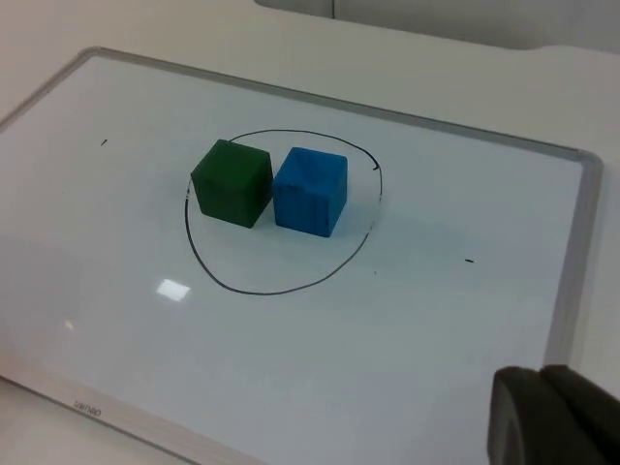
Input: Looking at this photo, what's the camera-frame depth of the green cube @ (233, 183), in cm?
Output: 48.2 cm
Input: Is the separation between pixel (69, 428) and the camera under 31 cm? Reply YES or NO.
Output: NO
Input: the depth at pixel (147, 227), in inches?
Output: 20.7 in
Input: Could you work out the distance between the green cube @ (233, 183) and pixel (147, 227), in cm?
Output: 9.8 cm
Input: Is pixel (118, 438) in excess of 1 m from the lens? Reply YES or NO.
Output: NO
